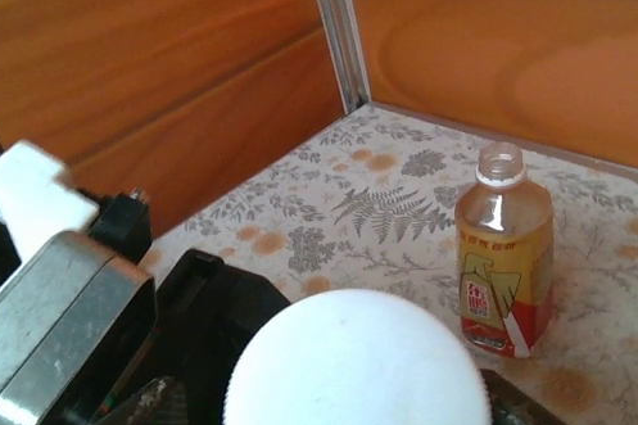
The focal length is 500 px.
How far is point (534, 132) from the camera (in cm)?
65.4
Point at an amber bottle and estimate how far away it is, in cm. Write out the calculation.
Position in the image: (503, 251)
Edges: (457, 249), (553, 249)
Apparent size = 553 − 457 = 96 px
Actual size ≈ 6.5 cm
Distance from the camera = focal length × actual size / apparent size = 500 × 6.5 / 96 = 33.9 cm
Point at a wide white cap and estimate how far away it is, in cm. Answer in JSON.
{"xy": [356, 417], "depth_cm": 6.9}
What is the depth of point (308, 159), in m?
0.74
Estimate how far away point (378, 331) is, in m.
0.08
